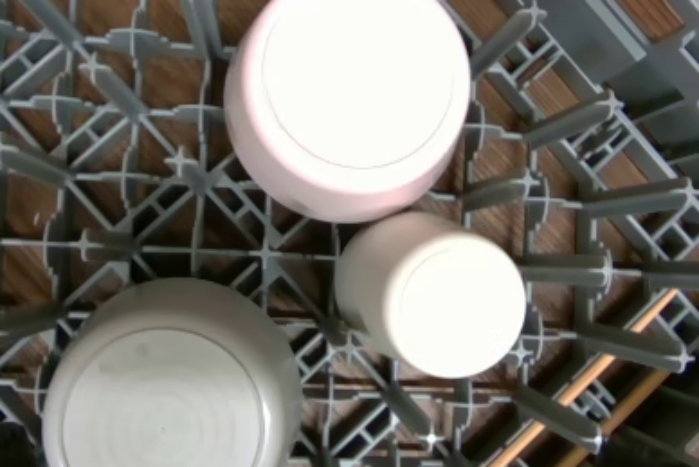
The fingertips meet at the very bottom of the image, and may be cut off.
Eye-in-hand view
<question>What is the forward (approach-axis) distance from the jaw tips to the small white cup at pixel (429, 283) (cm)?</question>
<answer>12.4cm ahead.</answer>
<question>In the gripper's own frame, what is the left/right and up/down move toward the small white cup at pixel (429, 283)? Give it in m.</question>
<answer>The alignment correction needed for the small white cup at pixel (429, 283) in the gripper's own frame is 0.043m right and 0.038m down.</answer>
